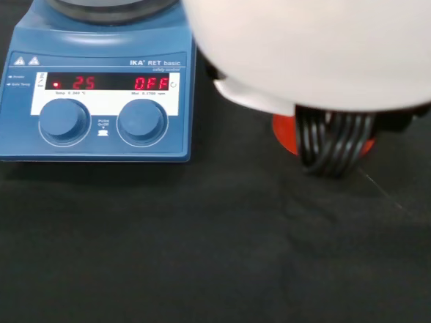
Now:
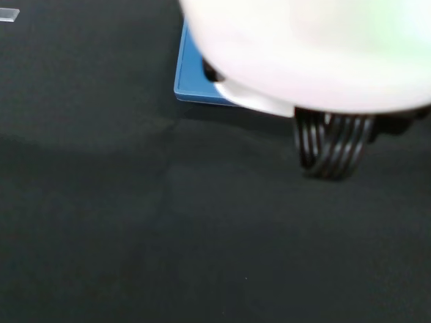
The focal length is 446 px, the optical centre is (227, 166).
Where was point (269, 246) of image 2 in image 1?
[83, 309]
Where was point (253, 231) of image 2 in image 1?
[68, 295]
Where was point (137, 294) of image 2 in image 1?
out of view
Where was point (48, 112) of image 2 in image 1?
out of view
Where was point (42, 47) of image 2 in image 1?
out of view
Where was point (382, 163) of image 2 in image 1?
[208, 206]
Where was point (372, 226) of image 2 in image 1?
[192, 274]
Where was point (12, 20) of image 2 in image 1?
out of view
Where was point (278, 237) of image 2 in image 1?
[94, 298]
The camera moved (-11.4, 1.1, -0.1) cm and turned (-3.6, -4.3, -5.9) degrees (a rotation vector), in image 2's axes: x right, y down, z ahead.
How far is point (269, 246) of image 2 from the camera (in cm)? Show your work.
Match in image 1: (83, 309)
Lens distortion: small
Without the rotation = (83, 309) rotated by (3.6, 4.3, 5.9) degrees = (109, 263)
Disparity in x = 109 - 269 = -160 px
Pixels from centre = 109 - 227 = -118 px
Depth = (focal length * move right - pixels from centre * move ahead) / disparity = (446 * (-11.4) - (-118) * (-0.1)) / (-160) = (-5084.4 - 11.8) / (-160) = -5096.2 / (-160) = 31.9 cm
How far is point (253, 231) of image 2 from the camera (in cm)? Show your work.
Match in image 1: (68, 295)
Lens distortion: small
Without the rotation = (68, 295) rotated by (3.6, 4.3, 5.9) degrees = (96, 248)
Disparity in x = 96 - 253 = -157 px
Pixels from centre = 96 - 227 = -131 px
Depth = (focal length * move right - pixels from centre * move ahead) / disparity = (446 * (-11.4) - (-131) * (-0.1)) / (-157) = (-5084.4 - 13.1) / (-157) = -5097.5 / (-157) = 32.5 cm
